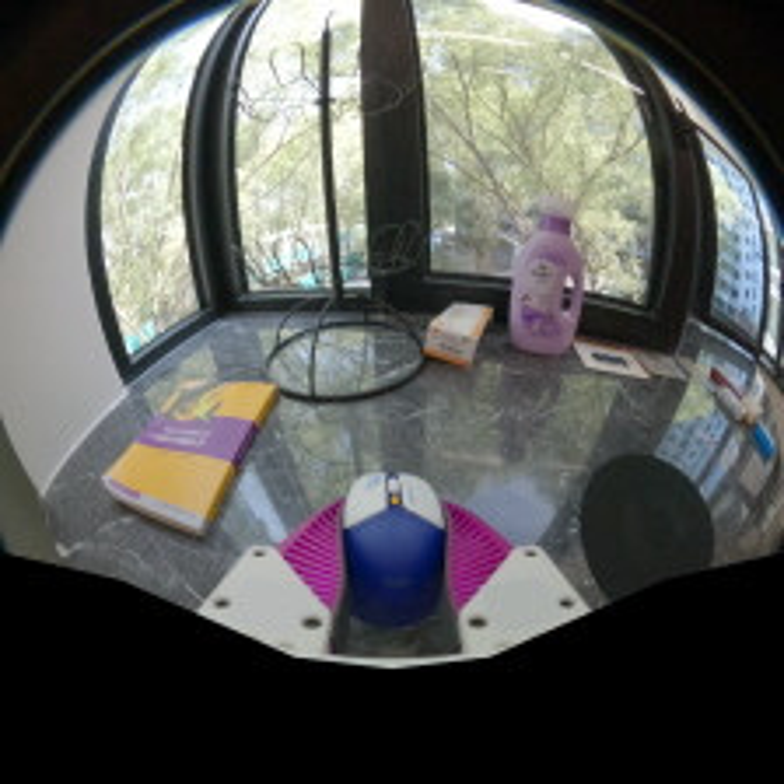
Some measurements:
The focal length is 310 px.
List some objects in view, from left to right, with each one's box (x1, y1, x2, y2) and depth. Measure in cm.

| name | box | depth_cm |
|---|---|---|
| yellow book | [102, 382, 276, 536] | 26.3 |
| black wire rack | [234, 14, 427, 402] | 63.4 |
| small white orange box | [424, 301, 494, 368] | 43.4 |
| purple detergent bottle | [508, 196, 584, 354] | 45.4 |
| white card | [574, 340, 651, 378] | 48.1 |

